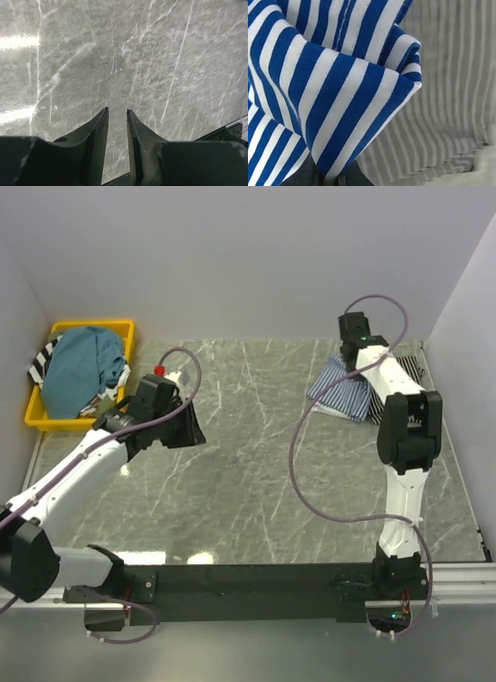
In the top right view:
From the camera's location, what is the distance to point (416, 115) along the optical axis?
0.28m

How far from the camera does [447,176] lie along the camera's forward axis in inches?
12.61

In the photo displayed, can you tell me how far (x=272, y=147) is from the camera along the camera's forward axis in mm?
168

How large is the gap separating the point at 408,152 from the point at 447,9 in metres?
0.14

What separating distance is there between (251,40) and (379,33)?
57 mm

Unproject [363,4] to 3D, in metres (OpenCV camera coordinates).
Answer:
(-0.004, -0.039, 0.132)

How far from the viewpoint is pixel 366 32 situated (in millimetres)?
133

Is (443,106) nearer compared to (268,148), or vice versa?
(268,148)

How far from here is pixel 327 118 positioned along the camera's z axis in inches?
4.37

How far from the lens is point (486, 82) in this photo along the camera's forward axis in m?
0.32

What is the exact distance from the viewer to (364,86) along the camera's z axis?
10.9 cm

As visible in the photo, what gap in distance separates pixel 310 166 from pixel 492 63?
268mm

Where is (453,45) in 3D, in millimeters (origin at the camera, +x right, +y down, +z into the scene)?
(76, -45, 286)

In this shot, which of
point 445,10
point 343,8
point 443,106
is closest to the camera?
point 343,8

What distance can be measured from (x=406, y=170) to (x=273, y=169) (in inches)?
6.14

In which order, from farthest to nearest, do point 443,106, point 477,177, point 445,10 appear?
point 477,177
point 443,106
point 445,10

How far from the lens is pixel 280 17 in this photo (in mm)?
121

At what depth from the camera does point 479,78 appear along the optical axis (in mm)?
314

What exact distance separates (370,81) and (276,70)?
1.55 inches

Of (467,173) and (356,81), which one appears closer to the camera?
(356,81)

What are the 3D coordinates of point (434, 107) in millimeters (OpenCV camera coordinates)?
(60, 15, 290)

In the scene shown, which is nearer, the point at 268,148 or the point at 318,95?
the point at 318,95

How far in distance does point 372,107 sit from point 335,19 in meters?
0.05
